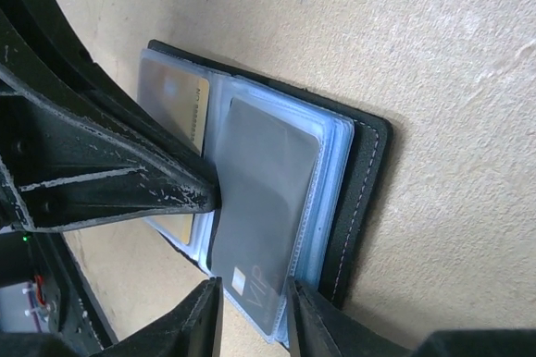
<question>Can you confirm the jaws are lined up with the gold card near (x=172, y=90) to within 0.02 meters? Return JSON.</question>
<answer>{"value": false}</answer>
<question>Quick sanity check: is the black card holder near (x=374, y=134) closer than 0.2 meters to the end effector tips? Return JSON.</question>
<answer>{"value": true}</answer>
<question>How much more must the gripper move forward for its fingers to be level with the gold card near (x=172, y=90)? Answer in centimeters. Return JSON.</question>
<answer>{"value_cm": 9}</answer>
